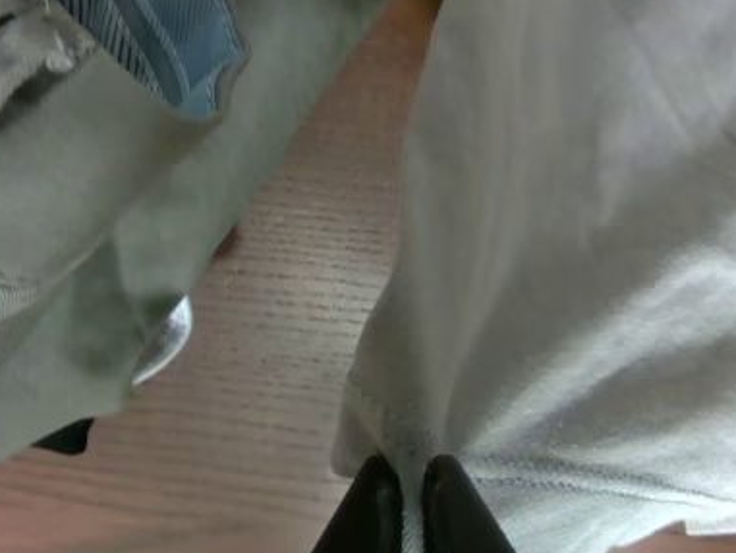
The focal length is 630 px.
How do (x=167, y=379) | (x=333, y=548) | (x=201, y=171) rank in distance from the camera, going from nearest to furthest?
(x=333, y=548), (x=201, y=171), (x=167, y=379)

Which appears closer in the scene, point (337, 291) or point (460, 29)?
point (460, 29)

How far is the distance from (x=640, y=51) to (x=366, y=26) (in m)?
0.08

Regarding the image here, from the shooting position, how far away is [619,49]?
181 millimetres

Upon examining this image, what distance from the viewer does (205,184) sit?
15.9cm

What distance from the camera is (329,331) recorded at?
0.22 meters

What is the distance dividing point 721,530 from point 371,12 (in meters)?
0.23

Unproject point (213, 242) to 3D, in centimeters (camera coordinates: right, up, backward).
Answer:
(-4.1, 0.9, -17.3)

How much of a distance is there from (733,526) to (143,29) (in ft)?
0.84

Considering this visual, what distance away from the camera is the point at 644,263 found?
194mm

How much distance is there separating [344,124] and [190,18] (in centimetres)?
8.9

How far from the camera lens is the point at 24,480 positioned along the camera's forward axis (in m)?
0.26

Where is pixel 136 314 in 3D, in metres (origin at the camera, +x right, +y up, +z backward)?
(-0.060, -0.010, -0.167)

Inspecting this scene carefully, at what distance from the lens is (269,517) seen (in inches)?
9.97

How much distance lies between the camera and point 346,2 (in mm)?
158

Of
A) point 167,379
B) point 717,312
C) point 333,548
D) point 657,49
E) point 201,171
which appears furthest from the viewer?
point 167,379

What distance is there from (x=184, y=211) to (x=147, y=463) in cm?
13.2

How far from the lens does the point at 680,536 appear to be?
0.24 metres

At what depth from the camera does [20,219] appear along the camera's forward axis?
8.7cm

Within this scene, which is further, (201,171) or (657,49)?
(657,49)

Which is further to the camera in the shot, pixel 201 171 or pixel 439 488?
pixel 201 171

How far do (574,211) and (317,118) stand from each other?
87 mm

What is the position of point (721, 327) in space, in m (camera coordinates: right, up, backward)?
(0.121, -0.018, -0.206)
